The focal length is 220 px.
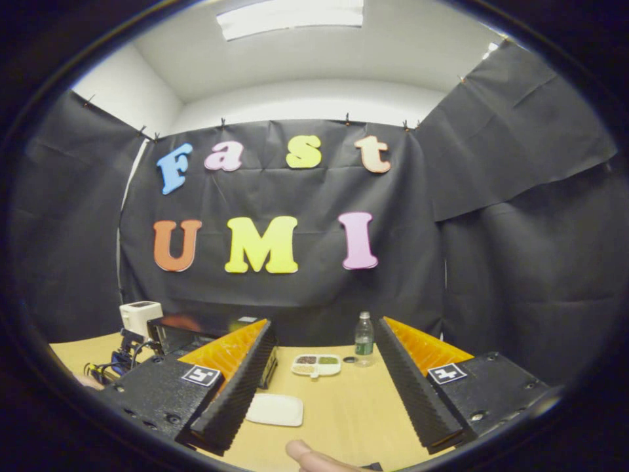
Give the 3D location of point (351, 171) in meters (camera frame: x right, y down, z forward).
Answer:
(0.204, -0.409, 1.113)

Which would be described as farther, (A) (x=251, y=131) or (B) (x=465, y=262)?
(A) (x=251, y=131)

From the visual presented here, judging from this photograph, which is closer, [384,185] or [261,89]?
[384,185]

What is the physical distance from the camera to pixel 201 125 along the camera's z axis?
1329mm

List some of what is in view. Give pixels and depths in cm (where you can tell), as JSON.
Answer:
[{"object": "water bottle", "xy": [364, 339]}, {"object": "white plate", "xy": [274, 410]}, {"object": "oven", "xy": [189, 334], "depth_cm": 41.9}, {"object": "divided snack dish", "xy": [315, 365], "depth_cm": 59.0}, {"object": "toaster", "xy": [140, 316]}]

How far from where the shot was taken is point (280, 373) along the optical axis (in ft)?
1.80

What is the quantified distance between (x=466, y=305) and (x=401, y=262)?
42.3 centimetres

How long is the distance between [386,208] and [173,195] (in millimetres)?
1214

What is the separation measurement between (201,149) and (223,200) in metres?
0.48

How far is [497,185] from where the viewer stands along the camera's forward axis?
58.4 cm

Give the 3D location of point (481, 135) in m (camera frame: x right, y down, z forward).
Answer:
(0.748, -0.528, 0.616)

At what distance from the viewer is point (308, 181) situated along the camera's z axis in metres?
1.10

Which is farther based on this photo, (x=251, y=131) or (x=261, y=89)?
(x=261, y=89)

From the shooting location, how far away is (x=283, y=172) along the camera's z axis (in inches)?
43.79

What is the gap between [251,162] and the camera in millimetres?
1122

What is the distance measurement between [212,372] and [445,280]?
1142 mm

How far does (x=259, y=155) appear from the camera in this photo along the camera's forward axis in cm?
113.7

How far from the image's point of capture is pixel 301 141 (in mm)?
1169
